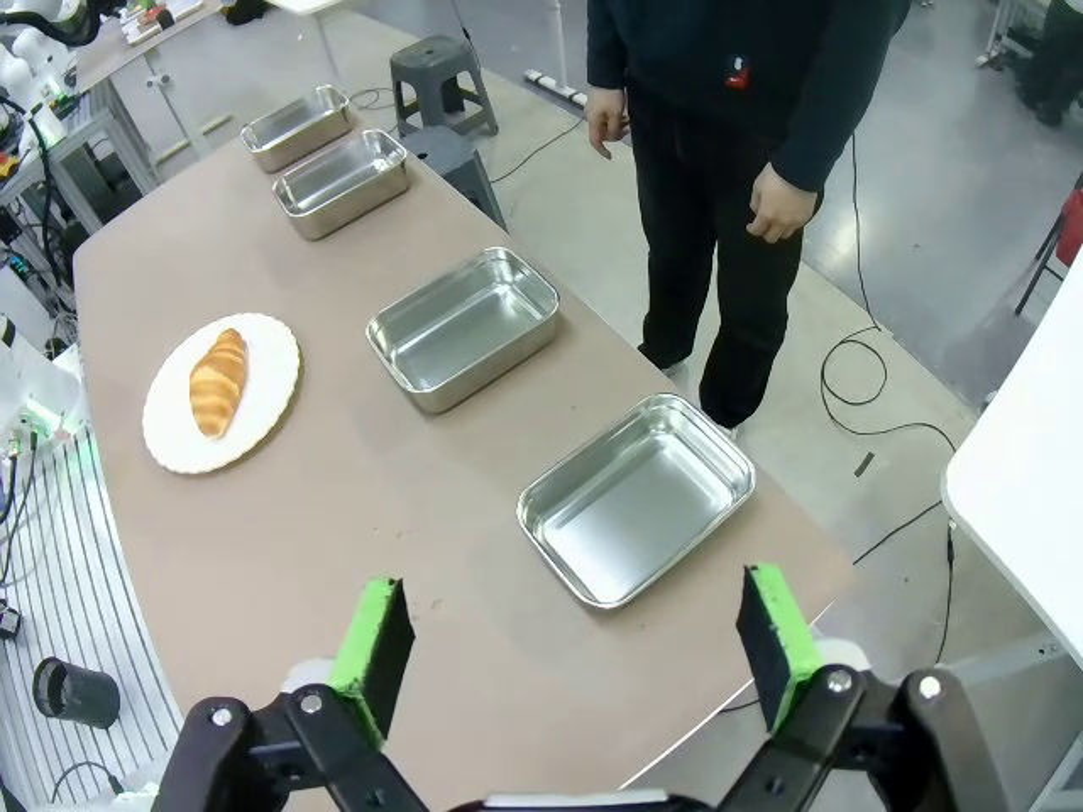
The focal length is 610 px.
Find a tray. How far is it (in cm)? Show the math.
Position in the image: (638, 498)
Edges: (589, 441), (685, 555)
Size in the image = sqrt((685 - 589)^2 + (555 - 441)^2) = 149 px
Actual size ≈ 13.2 cm
Depth = focal length * actual size / size in the image = 610 * 13.2 / 149 = 54.0 cm
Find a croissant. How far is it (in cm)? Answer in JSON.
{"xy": [214, 383], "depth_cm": 62.4}
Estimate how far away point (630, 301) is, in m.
1.852
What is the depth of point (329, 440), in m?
0.619
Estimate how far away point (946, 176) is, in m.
2.030
